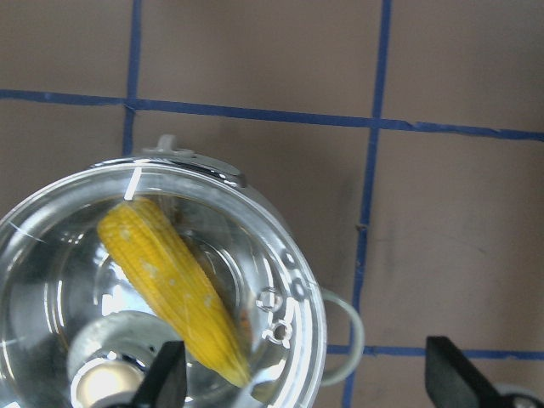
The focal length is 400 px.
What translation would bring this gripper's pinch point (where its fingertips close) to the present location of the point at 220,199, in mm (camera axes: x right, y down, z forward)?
(-48, -61, 113)

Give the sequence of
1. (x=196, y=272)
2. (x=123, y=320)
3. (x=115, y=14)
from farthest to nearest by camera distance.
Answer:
(x=115, y=14) → (x=196, y=272) → (x=123, y=320)

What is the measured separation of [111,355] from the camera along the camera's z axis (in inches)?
8.46

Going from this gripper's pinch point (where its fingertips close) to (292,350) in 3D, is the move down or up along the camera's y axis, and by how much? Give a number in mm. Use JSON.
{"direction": "down", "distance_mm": 49}

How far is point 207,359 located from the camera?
317mm

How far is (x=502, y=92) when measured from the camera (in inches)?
15.88

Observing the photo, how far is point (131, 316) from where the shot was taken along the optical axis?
0.776 feet

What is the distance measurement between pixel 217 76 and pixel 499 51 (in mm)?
286

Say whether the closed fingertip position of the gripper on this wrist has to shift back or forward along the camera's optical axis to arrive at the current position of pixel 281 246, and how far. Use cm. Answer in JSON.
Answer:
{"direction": "forward", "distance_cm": 11.5}

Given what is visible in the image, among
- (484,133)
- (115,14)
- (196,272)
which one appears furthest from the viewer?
(484,133)

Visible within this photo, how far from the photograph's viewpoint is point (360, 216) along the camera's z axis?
40.6 centimetres

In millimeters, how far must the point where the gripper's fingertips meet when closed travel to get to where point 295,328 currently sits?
128

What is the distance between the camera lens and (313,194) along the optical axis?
1.313 feet

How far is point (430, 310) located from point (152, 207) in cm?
30.4

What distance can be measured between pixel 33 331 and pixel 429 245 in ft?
1.208

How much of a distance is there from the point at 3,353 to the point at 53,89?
23.7 cm

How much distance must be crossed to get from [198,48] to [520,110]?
333mm

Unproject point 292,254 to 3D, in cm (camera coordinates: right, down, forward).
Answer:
(1.3, 3.5, 27.4)

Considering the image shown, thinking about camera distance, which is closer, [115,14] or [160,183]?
[160,183]

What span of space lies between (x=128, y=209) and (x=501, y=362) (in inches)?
16.45

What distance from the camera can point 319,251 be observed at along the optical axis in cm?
40.6

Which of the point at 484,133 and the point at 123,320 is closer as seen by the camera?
the point at 123,320

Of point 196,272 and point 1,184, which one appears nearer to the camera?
point 196,272

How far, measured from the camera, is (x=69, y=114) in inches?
14.92

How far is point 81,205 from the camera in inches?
10.66

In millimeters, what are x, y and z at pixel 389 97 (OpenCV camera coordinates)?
(116, -107, 397)

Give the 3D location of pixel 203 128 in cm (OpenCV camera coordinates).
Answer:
(-6.9, -7.4, 38.8)
